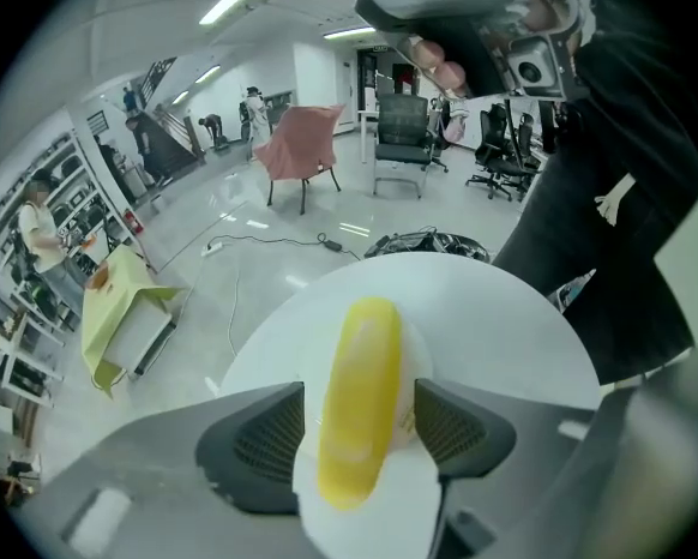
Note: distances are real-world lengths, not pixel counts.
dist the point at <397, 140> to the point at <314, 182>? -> About 1.02 metres apart.
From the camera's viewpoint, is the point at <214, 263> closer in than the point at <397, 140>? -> Yes
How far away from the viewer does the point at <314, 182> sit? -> 1.99 metres, roughly.
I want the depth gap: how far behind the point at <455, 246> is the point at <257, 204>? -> 0.72 metres more distance.
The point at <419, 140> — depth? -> 1.60 metres, roughly.
